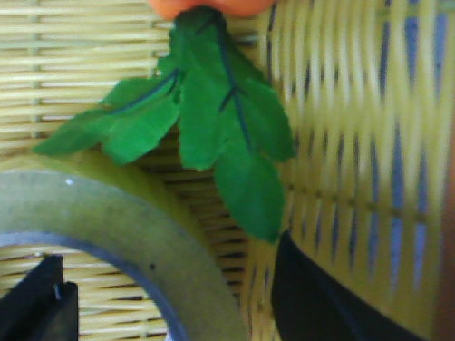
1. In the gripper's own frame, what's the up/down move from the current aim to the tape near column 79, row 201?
Estimate: 26mm up.
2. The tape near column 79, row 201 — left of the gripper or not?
Yep
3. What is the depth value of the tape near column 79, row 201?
I'd say 104mm.
